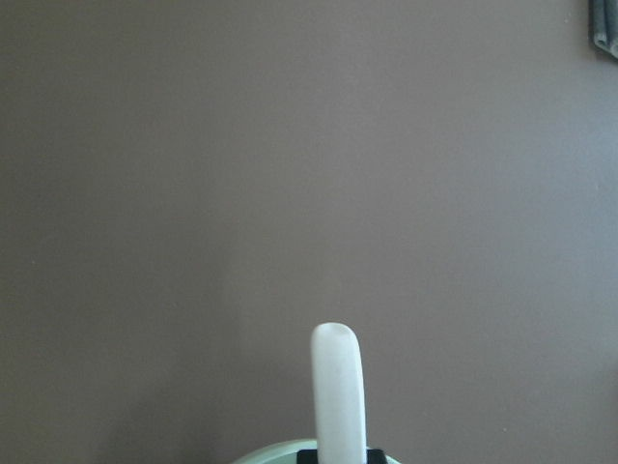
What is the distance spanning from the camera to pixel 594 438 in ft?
0.946

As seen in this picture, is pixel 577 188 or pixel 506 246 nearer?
pixel 506 246

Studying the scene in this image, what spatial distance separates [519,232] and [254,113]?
190 mm

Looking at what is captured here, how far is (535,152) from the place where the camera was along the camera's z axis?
31.7cm

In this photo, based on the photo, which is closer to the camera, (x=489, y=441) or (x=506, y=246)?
(x=489, y=441)

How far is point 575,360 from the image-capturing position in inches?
11.62

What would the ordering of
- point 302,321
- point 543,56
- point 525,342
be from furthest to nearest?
point 543,56
point 525,342
point 302,321

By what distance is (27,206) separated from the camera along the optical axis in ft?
0.705

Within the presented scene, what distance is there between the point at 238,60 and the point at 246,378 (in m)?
0.178

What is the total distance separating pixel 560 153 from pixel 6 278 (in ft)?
1.152

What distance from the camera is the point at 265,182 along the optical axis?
253mm

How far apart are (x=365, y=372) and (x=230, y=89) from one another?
0.177 m

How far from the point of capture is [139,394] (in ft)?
0.704

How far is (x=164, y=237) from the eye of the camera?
0.231 meters

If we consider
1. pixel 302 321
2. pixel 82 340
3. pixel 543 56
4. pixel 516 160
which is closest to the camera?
pixel 82 340

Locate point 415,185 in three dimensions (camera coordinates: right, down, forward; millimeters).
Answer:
(67, -31, 282)

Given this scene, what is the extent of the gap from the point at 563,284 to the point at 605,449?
109mm

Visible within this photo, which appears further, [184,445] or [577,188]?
[577,188]

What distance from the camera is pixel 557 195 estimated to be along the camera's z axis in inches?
12.45

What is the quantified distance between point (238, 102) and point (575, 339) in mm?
265

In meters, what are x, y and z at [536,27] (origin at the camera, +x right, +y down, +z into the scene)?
(0.173, -0.157, 0.340)

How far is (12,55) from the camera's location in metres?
0.225

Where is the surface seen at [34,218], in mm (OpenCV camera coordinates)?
(-132, -8, 215)
